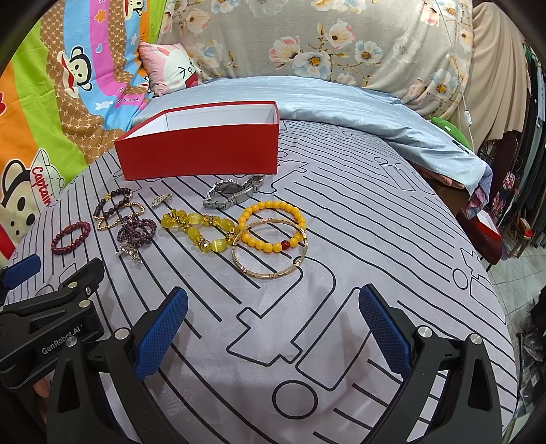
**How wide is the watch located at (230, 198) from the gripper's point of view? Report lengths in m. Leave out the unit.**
0.029

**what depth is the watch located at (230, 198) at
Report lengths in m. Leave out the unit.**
0.211

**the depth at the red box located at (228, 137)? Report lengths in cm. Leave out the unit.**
22.5

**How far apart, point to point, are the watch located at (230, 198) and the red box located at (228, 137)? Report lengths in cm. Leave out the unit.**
7.6

